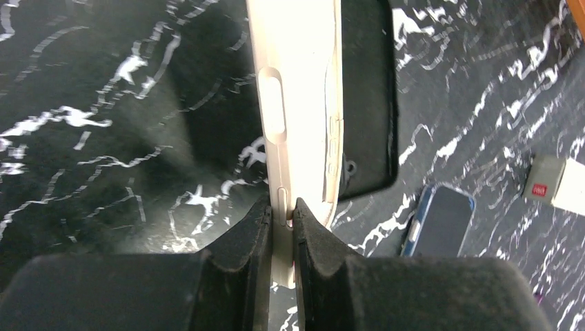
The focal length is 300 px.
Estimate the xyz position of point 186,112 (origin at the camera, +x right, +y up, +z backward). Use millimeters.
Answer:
(-61, 34, -181)

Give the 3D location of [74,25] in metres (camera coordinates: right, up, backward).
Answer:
(-0.109, 0.073, -0.151)

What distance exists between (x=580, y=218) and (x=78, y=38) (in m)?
0.628

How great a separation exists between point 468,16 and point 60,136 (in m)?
0.329

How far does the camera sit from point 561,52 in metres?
0.341

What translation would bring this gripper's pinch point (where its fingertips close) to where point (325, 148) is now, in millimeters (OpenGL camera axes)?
(25, 29, -28)

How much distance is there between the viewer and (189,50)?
17.5 cm

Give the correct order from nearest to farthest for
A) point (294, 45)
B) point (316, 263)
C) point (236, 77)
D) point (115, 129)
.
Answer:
point (316, 263) < point (294, 45) < point (115, 129) < point (236, 77)

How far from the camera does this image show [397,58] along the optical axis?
0.242 m

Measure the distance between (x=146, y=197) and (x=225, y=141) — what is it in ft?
0.193

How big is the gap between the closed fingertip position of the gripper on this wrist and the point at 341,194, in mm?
96

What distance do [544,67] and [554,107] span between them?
57 mm

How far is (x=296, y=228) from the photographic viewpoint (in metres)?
0.109

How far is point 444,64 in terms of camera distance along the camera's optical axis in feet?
0.870

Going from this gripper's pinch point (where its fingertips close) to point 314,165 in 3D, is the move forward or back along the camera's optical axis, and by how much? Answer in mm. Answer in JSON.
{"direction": "forward", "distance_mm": 28}

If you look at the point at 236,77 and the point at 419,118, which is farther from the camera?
the point at 419,118

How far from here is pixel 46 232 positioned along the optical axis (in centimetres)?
16.1

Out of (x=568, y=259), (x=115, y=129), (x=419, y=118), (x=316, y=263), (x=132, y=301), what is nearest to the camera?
(x=132, y=301)

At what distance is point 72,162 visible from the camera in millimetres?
161

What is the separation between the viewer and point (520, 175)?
34.9 cm

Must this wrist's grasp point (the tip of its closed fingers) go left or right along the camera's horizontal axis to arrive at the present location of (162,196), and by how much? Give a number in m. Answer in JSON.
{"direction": "left", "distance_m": 0.075}

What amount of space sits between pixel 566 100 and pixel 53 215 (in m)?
0.527

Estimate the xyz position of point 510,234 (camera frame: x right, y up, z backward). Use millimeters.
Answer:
(275, -81, -362)

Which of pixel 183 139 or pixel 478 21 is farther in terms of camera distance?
pixel 478 21

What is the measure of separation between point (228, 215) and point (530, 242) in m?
0.407

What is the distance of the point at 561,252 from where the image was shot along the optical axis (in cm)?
43.0

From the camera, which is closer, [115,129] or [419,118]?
[115,129]
